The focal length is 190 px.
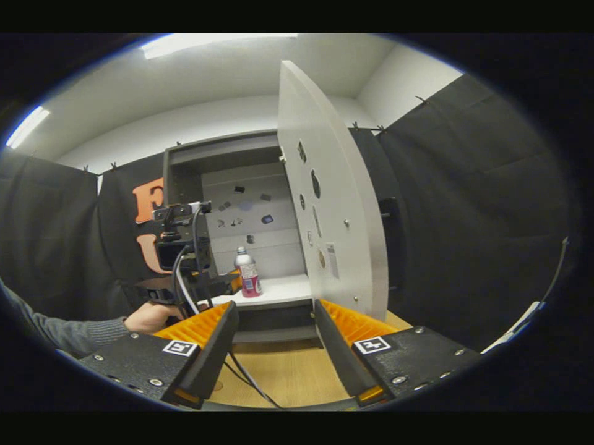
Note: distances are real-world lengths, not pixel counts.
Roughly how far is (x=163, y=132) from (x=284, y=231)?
1.15 meters

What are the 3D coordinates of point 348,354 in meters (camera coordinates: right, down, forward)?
(0.031, 0.075, 0.069)

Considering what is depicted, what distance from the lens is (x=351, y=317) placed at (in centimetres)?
11.1

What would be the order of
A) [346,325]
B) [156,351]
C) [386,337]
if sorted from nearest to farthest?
[156,351] < [386,337] < [346,325]

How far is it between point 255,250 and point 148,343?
0.80 m

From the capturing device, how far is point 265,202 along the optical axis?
2.782 feet

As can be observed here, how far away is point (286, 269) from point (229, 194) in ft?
1.55

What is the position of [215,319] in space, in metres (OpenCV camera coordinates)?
(-0.055, 0.077, 0.104)

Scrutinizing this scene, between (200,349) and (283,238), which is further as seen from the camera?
(283,238)

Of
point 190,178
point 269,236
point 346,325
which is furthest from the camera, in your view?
point 269,236

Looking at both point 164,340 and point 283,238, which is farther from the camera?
point 283,238

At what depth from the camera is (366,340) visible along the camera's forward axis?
0.233ft

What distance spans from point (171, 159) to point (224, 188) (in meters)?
0.36

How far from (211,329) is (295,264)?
0.80 m

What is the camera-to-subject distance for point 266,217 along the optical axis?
2.790 feet

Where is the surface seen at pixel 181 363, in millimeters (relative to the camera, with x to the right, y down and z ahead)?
(-46, 67, 43)

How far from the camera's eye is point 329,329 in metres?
0.11

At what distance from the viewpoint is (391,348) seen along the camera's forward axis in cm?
5.8

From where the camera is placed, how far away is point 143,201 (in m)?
0.81

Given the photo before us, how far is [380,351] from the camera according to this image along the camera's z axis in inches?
2.28

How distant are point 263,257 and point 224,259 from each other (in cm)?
18.4

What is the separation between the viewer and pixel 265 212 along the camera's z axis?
84.9 cm

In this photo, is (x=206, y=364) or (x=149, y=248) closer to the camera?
(x=206, y=364)
